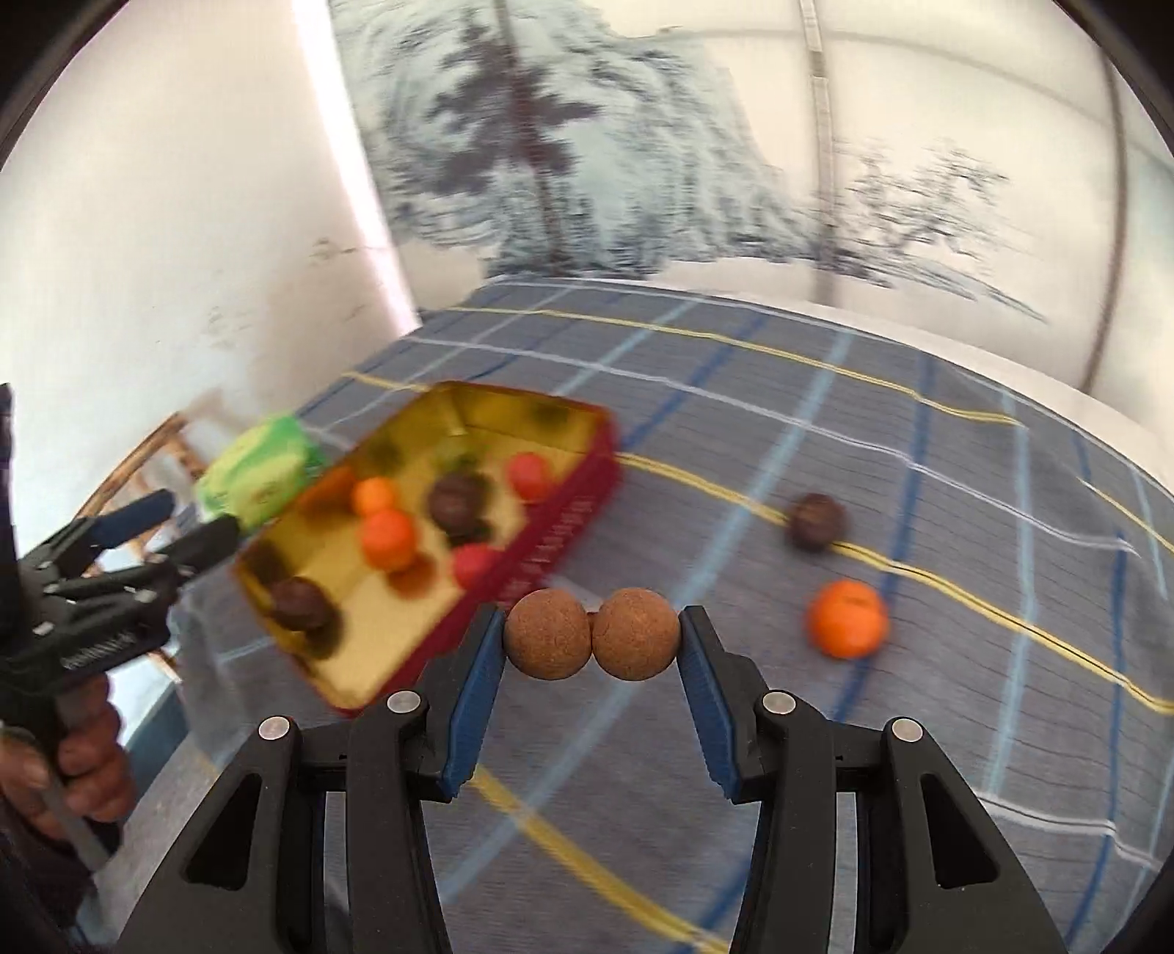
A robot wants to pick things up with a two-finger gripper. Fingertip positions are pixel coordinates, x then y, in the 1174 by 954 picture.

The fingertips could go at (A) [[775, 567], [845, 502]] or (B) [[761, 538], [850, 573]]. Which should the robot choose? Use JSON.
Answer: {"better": "A", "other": "slips"}

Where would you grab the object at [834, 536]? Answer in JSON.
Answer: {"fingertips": [[769, 518], [856, 547]]}

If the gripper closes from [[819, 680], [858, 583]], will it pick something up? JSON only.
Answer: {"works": true}

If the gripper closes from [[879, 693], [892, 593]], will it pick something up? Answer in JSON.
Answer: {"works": false, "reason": "slips"}

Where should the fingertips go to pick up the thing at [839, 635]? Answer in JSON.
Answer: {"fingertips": [[809, 575], [877, 687]]}

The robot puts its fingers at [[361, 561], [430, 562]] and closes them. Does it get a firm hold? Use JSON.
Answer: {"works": true}

